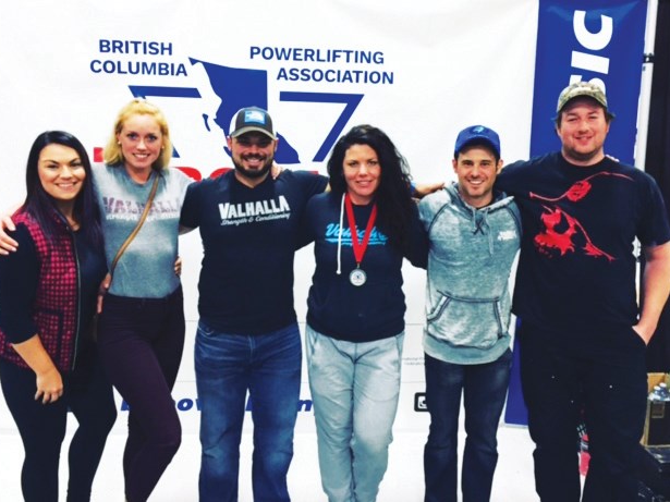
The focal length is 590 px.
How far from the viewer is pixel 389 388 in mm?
1983

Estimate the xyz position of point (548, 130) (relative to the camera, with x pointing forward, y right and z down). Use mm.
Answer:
(2913, 1048, -594)

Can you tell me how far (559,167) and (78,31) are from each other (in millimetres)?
2171

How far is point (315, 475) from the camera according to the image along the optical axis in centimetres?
270

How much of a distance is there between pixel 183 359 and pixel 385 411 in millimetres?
1376

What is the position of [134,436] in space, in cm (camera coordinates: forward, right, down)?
(203, -69, 64)

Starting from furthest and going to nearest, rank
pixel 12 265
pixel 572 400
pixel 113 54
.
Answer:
pixel 113 54
pixel 572 400
pixel 12 265

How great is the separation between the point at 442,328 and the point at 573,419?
0.55 metres

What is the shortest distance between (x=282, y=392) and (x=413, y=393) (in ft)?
4.16

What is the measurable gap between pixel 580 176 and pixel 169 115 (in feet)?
6.08

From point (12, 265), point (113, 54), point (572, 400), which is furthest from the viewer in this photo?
point (113, 54)

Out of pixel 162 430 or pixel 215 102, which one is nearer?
pixel 162 430

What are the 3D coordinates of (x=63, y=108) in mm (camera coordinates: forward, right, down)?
(2756, -1264, -665)

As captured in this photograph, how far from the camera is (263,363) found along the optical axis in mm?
2001

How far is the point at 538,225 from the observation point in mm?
1938

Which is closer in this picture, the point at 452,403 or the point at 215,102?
the point at 452,403

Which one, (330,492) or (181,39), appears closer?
(330,492)

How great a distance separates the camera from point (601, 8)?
2816mm

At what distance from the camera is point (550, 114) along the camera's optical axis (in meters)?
2.89

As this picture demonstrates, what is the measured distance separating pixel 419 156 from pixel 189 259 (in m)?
1.25

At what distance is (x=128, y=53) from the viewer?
2732mm

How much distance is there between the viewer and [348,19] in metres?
2.79

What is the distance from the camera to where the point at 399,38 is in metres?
2.82
